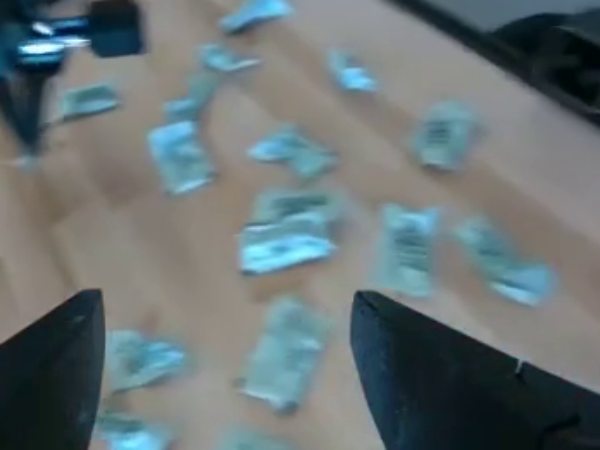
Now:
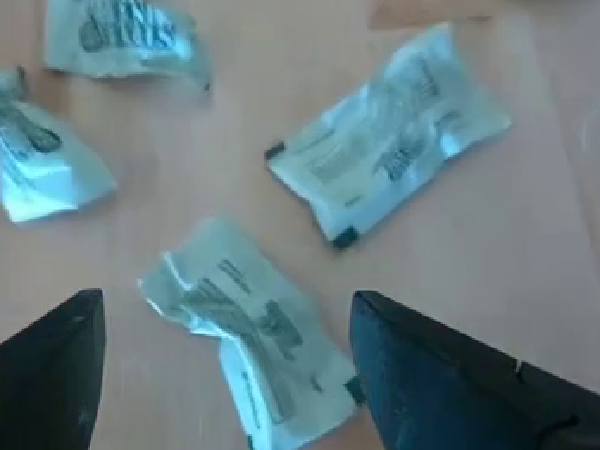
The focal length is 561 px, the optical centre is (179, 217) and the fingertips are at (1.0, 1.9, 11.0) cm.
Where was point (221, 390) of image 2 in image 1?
out of view
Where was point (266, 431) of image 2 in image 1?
out of view
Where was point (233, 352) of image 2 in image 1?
out of view
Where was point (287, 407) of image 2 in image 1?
out of view
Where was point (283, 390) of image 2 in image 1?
out of view
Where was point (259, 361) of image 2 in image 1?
out of view
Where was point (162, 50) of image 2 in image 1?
[167, 360]
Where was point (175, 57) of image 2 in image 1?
[174, 361]
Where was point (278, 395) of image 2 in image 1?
out of view
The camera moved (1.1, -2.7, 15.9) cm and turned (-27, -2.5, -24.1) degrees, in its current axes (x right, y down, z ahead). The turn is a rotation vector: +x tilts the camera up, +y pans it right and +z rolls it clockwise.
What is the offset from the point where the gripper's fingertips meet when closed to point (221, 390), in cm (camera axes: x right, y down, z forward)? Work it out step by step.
Match in image 1: out of view, so can't triangulate
Depth ≈ 13.9 cm
Right of the camera = (x − centre x) × depth ÷ focal length = (221 − 179) × 13.9 ÷ 561 = 1.0 cm
Down from the camera = (y − centre y) × depth ÷ focal length = (390 − 217) × 13.9 ÷ 561 = 4.3 cm
Offset = (right, down, depth) − fingertips = (1.0, 4.3, 13.9) − (1.0, 1.9, 11.0) = (0.0, 2.4, 2.9) cm
Between the fingers? no
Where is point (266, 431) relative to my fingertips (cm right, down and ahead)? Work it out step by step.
Match in image 1: out of view, so can't triangulate
Depth ≈ 12.7 cm
Right of the camera = (x − centre x) × depth ÷ focal length = (266 − 179) × 12.7 ÷ 561 = 2.0 cm
Down from the camera = (y − centre y) × depth ÷ focal length = (431 − 217) × 12.7 ÷ 561 = 4.8 cm
Offset = (right, down, depth) − fingertips = (2.0, 4.8, 12.7) − (1.0, 1.9, 11.0) = (1.0, 2.9, 1.7) cm
Between the fingers? no
